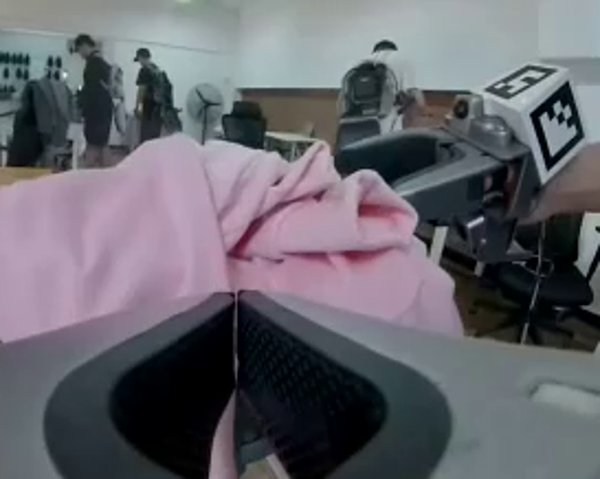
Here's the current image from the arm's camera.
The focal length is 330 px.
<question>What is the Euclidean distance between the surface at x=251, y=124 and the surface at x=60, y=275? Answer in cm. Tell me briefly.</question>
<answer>Going straight from the surface at x=251, y=124 to the surface at x=60, y=275 covers 326.5cm.</answer>
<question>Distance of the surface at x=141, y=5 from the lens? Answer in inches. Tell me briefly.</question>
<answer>Along the camera's viewing axis, the surface at x=141, y=5 is 154.9in out.</answer>
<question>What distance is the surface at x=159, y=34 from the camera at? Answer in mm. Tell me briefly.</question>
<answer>The camera sees the surface at x=159, y=34 at a depth of 4197mm.</answer>
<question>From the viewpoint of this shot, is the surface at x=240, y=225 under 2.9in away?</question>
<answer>no</answer>
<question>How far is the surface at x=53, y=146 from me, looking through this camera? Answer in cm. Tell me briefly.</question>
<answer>In camera coordinates, the surface at x=53, y=146 has a depth of 158.1cm.</answer>
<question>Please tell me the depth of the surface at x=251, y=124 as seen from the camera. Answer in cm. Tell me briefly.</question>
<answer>The surface at x=251, y=124 sits 316.8cm from the camera.</answer>
